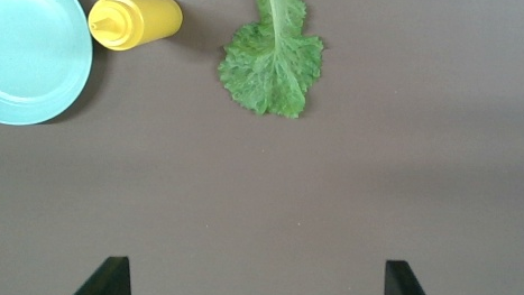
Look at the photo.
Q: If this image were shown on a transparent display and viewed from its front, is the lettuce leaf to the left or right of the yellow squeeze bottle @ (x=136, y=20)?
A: right
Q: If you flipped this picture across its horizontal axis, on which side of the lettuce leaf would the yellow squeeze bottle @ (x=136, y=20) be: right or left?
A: left
